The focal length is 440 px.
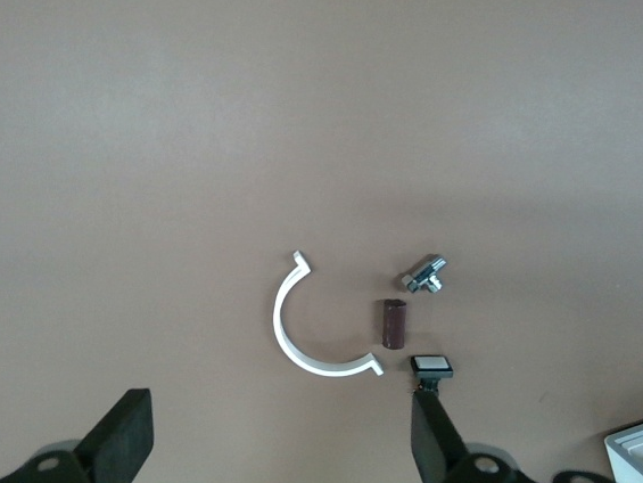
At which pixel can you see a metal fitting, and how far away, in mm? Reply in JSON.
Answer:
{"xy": [427, 273], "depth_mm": 568}

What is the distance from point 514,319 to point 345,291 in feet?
0.78

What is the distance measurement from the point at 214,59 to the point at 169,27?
0.207 feet

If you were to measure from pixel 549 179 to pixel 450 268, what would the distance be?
0.17 meters

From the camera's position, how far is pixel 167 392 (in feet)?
1.99

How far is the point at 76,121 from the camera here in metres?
0.53

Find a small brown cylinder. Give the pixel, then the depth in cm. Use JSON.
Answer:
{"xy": [395, 322], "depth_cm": 57.1}

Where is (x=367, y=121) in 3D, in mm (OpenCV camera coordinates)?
(56, -147, 545)

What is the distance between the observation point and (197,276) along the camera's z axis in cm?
57.5

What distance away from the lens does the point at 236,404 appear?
2.016 ft

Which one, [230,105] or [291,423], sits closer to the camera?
[230,105]

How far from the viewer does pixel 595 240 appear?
589 mm

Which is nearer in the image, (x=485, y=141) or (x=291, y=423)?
(x=485, y=141)

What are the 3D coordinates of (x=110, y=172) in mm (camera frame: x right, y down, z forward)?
(-264, -86, 544)

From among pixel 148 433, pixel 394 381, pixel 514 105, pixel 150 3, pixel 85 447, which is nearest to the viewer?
pixel 85 447

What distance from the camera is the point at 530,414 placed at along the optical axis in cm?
63.7

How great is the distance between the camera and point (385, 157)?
1.822 ft

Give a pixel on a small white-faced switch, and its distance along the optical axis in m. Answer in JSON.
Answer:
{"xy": [431, 367], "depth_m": 0.588}

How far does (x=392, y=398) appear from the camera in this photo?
2.042ft

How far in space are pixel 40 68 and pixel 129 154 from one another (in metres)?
0.14

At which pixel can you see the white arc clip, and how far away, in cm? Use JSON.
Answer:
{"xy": [294, 352], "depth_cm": 58.5}
